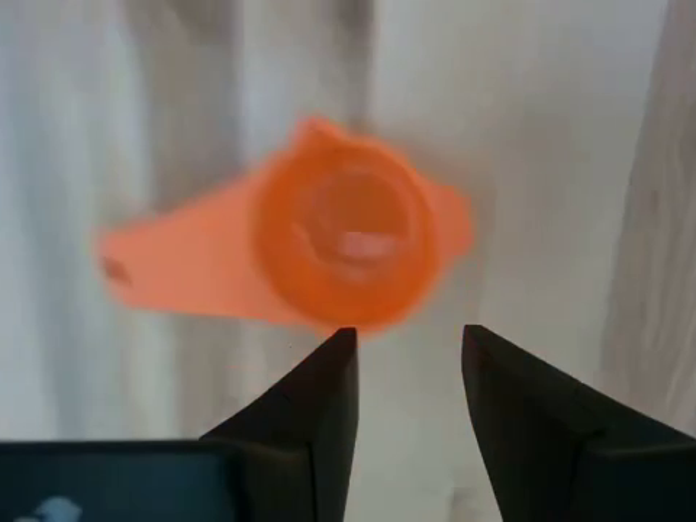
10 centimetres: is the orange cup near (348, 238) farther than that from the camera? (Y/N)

Y

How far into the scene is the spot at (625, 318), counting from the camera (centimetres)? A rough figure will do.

Approximately 17 centimetres

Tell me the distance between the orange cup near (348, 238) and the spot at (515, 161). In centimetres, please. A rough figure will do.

Approximately 6 centimetres

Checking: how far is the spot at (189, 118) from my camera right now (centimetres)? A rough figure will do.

Approximately 17 centimetres

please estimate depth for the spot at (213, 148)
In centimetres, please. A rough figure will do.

Approximately 17 centimetres

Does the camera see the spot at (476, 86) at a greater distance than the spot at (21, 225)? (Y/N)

N

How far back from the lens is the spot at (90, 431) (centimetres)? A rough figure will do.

Approximately 21 centimetres

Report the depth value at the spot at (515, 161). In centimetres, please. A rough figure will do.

Approximately 16 centimetres

